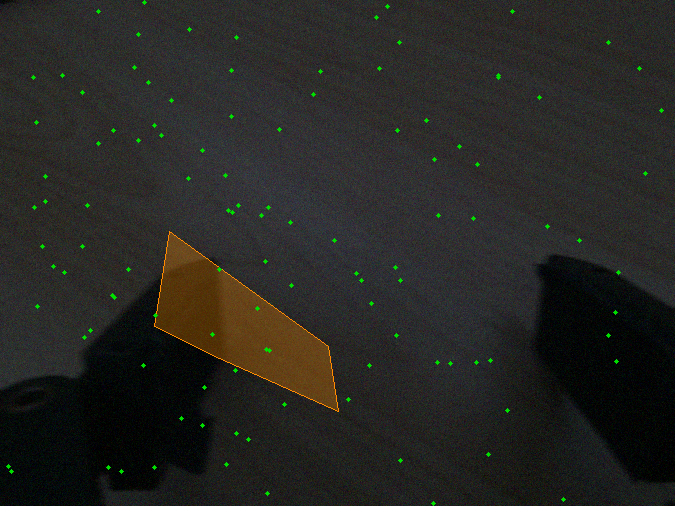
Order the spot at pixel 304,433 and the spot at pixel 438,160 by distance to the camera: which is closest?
The spot at pixel 304,433 is nearer the lens.
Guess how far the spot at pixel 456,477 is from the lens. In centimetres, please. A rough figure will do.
Roughly 9 centimetres.
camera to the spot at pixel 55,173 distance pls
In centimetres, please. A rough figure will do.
Maybe 13 centimetres.
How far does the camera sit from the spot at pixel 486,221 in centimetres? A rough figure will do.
It's roughly 12 centimetres from the lens.
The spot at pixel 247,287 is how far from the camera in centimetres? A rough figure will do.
Close to 12 centimetres.
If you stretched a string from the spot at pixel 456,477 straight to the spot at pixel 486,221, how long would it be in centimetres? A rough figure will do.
I get 6 centimetres.
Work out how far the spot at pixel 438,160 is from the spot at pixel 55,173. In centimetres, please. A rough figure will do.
Around 11 centimetres, point to point.
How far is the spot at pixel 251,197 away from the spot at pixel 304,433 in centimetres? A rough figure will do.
It comes to 6 centimetres.
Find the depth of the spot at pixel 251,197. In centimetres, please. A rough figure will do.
13 centimetres.
